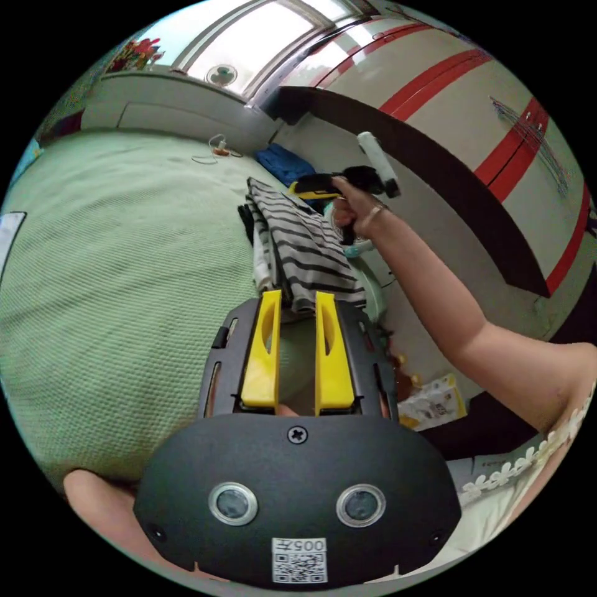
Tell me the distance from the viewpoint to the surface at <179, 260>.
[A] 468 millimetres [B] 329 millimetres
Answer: [B] 329 millimetres
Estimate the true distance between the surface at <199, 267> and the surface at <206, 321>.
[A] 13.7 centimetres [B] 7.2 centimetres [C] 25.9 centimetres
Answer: [A] 13.7 centimetres
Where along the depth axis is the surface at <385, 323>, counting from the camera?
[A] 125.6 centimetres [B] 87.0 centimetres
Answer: [A] 125.6 centimetres
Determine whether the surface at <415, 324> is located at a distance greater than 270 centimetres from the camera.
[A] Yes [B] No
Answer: [B] No
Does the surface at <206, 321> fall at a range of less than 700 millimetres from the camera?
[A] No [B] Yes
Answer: [B] Yes
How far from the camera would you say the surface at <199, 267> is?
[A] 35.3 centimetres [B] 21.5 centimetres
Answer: [A] 35.3 centimetres
